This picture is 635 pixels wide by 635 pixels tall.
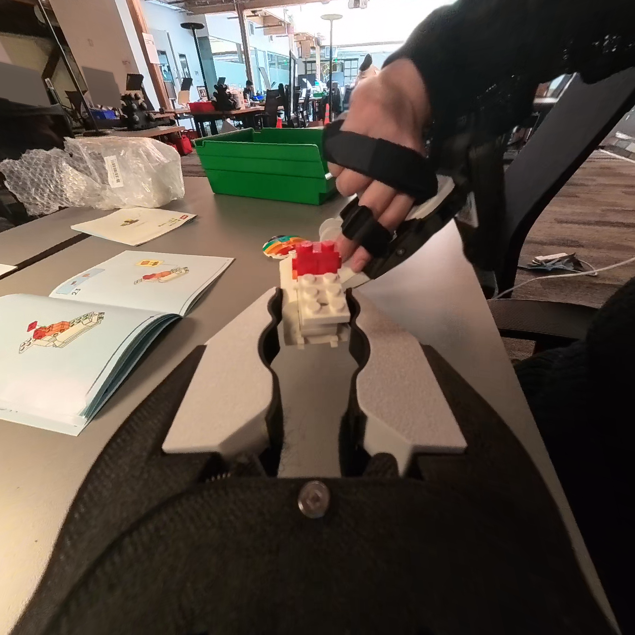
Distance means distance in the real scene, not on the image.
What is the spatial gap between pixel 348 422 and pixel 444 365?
11.3 cm

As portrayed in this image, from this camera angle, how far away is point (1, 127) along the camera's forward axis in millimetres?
1336

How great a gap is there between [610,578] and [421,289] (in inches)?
9.29

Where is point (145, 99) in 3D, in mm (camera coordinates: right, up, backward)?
(-3087, 3924, -4786)

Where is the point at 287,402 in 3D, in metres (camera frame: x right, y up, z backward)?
(-0.022, -0.062, -0.195)

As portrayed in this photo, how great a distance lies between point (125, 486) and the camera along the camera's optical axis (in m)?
0.055

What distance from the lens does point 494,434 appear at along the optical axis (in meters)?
0.066

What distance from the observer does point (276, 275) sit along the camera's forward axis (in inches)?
12.94

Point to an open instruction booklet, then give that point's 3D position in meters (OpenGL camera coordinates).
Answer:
(68,340), at (-0.203, -0.019, -0.218)

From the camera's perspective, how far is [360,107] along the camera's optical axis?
0.190m

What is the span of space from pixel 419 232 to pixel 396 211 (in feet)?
0.082

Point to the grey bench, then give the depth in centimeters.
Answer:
(223, 220), 47.5 centimeters

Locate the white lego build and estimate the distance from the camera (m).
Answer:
(317, 306), 0.103 m

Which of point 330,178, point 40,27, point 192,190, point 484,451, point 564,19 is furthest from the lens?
point 40,27

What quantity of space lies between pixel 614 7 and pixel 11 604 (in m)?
0.462

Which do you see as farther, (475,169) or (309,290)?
(475,169)

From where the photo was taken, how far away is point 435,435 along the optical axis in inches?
2.57

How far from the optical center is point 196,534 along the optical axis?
45 mm

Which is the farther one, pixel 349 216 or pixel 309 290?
pixel 349 216

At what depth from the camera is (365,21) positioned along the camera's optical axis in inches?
192.27
